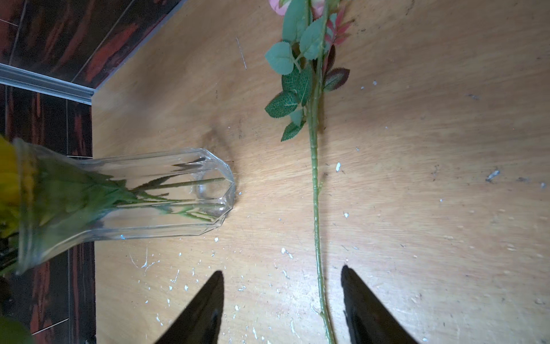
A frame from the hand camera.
Where is the vase @ <153, 195> left-right relative to the gripper fingers, and how far? I need it in centimetres. Roughly is fine. 13 centimetres to the left.
how far ahead along the gripper direction is the vase @ <153, 195>
I need it in centimetres. Roughly is fine. Approx. 10 centimetres.
